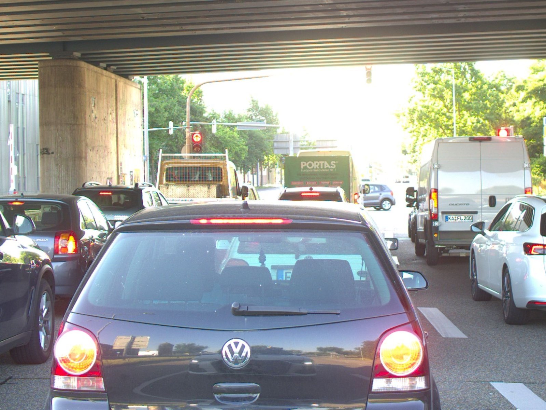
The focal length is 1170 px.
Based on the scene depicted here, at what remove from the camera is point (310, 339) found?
14.3 feet

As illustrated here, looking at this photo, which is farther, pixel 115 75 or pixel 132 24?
pixel 115 75

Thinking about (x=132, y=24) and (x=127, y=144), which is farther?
(x=127, y=144)

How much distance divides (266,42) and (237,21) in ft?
12.3

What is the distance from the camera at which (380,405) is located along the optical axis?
14.5 feet

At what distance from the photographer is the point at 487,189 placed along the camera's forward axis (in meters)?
22.5

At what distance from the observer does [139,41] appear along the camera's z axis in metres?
30.6

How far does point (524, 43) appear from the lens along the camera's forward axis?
31.0 meters

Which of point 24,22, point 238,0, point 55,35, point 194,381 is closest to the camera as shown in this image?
point 194,381

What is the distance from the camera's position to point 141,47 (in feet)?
101

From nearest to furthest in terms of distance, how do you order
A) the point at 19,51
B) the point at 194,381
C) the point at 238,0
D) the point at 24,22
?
the point at 194,381
the point at 238,0
the point at 24,22
the point at 19,51

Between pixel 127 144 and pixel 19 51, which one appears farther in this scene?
pixel 127 144

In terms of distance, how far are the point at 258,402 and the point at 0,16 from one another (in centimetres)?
2100

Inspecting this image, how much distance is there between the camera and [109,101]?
106 feet

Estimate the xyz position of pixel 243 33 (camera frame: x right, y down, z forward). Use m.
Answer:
(-0.75, -4.34, 29.92)

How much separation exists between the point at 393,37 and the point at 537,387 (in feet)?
67.5

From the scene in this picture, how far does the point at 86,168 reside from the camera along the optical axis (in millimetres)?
30361

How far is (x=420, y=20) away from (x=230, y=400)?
22.5m

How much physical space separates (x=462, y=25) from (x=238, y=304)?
25.1 m

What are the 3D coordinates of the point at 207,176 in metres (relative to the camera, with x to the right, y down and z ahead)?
(-1.65, -0.72, 29.53)

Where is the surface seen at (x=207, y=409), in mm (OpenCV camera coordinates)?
(-250, 771, 4454)

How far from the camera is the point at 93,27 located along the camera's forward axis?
26437 millimetres

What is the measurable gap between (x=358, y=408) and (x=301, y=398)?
8.7 inches
